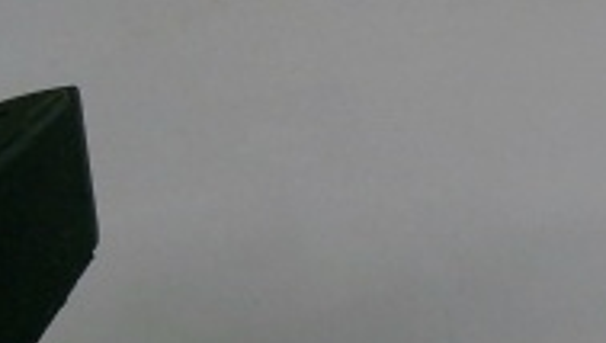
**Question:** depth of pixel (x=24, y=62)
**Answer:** 0.205 m

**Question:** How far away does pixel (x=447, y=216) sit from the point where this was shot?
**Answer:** 0.183 m

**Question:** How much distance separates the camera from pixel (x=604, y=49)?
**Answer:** 0.226 m

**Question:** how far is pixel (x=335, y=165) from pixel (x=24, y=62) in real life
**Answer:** 0.093 m

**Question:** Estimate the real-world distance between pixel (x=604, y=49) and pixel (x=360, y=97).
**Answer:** 0.091 m

